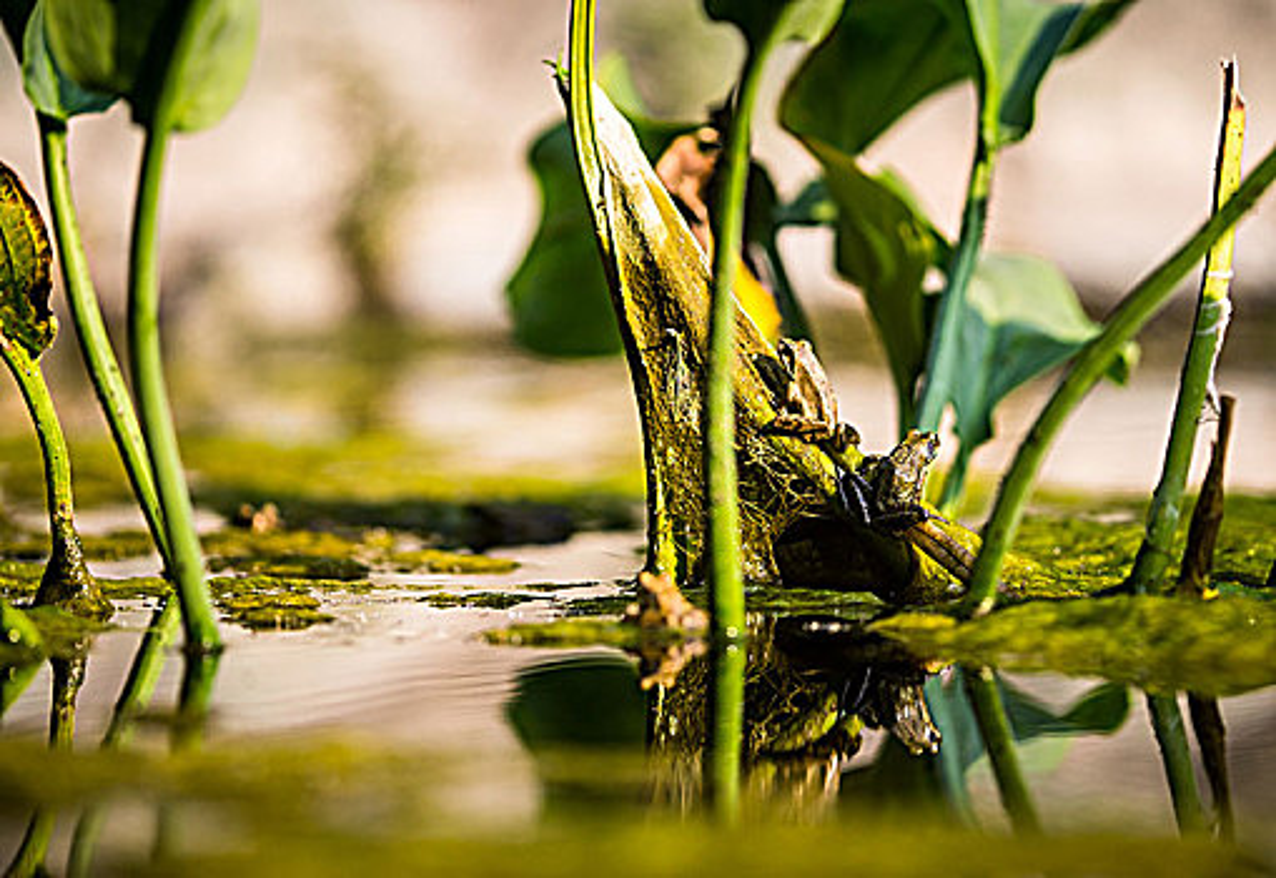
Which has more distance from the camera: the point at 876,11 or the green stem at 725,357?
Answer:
point at 876,11
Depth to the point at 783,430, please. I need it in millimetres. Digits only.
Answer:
742
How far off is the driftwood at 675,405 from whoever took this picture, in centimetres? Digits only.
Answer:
73.5
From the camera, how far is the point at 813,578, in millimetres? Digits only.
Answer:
788
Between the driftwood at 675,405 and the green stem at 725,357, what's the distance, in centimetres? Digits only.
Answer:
8.6
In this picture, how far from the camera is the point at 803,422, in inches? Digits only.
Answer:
29.1
